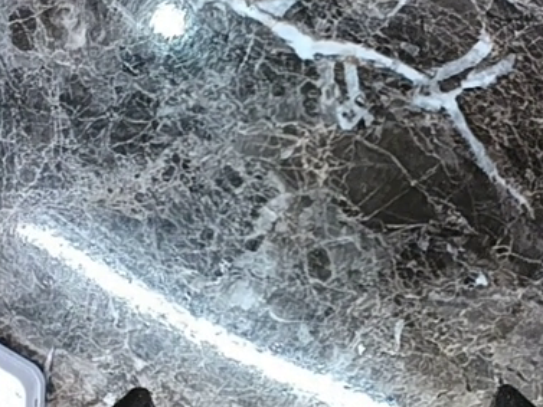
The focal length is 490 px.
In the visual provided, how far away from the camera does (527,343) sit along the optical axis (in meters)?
0.144

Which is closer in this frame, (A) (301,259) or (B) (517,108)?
(B) (517,108)

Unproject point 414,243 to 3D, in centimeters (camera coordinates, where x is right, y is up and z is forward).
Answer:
(4.4, -1.3, 14.9)

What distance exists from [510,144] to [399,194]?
0.038 metres

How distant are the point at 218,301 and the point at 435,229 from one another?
7.6cm

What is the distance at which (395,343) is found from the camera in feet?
0.506

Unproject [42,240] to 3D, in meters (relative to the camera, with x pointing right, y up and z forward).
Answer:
(-0.090, -0.016, 0.179)

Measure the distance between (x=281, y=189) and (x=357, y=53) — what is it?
0.049 metres

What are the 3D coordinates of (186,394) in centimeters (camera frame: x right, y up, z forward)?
(-3.2, -7.1, 17.4)

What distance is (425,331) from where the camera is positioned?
15.1cm

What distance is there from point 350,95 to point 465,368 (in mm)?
98

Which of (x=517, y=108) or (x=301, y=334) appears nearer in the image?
(x=517, y=108)

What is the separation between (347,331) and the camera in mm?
157

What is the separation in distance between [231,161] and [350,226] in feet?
0.142

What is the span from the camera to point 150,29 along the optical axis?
0.521 ft

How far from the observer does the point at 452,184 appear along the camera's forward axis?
0.144 m

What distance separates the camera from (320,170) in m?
0.152

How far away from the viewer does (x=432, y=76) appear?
14.1 cm

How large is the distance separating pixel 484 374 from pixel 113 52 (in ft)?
0.555

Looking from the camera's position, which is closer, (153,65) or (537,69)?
(537,69)

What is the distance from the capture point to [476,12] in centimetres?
13.5
